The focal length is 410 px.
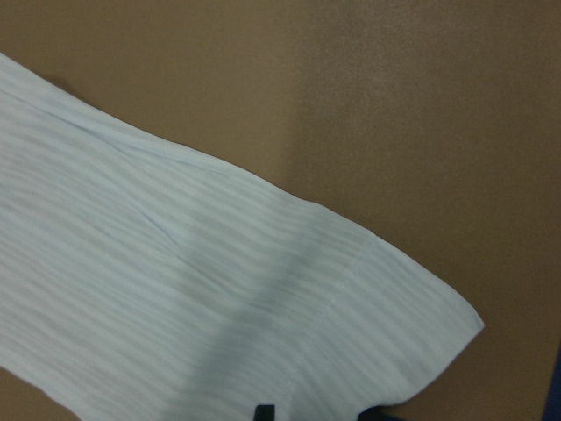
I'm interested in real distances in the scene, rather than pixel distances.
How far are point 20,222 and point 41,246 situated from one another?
0.57 inches

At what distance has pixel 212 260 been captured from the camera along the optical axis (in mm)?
170

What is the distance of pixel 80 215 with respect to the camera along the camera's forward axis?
0.174m

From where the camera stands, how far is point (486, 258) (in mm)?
163

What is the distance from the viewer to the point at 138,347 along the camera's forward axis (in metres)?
0.169

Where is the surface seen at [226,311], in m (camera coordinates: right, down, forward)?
(-0.023, 0.042, 0.167)

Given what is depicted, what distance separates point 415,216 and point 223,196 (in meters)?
0.080

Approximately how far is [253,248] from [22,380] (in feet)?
0.377

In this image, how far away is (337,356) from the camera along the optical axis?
0.162 meters

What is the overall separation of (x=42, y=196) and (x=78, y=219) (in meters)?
0.019

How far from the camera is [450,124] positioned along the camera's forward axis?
0.545 ft

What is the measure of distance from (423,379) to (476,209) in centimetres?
7.1

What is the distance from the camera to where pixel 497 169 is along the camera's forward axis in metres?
0.164

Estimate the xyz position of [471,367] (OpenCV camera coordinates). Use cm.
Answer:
(7.6, 6.3, 16.2)

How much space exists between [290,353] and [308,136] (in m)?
0.089

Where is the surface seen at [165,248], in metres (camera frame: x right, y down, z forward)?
(-0.049, 0.017, 0.171)

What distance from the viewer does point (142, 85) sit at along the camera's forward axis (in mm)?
175

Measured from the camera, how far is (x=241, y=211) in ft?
0.558
